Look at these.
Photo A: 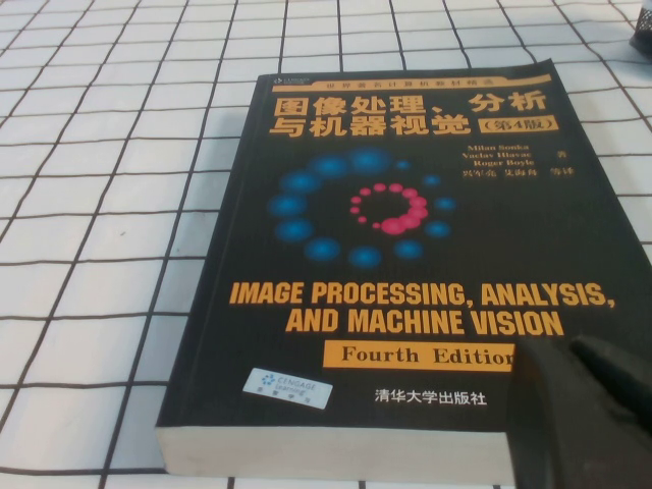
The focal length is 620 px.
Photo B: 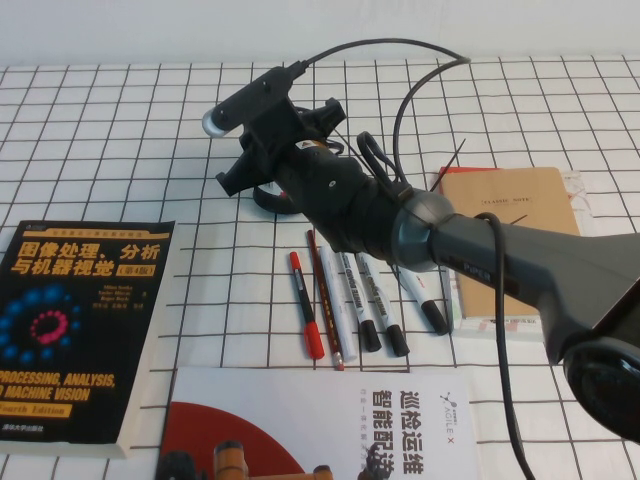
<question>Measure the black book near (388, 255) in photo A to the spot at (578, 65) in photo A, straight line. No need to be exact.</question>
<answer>about 28 cm</answer>
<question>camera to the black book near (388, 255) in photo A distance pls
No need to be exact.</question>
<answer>about 27 cm</answer>
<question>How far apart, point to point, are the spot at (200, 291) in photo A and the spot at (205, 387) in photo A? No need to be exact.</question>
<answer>about 5 cm</answer>
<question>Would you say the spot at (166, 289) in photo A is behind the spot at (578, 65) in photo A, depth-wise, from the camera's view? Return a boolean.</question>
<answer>false</answer>
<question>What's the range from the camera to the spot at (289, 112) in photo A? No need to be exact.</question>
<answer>about 38 cm</answer>
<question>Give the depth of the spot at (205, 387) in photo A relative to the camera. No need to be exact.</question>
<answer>about 23 cm</answer>
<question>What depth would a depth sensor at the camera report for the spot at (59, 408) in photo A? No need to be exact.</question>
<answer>about 27 cm</answer>
